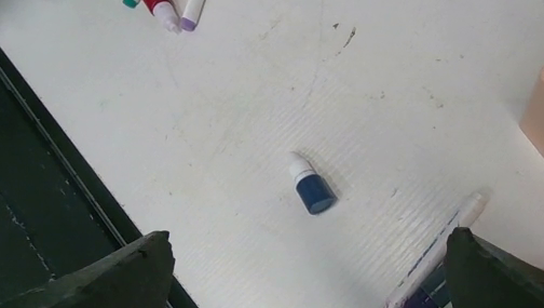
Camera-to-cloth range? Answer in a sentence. I don't see the cloth anywhere in the frame.
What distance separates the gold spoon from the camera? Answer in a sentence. I don't see any gold spoon in this image.
Depth reading at the blue cap? Answer in a sentence. The blue cap lies at roughly 32.8 centimetres from the camera.
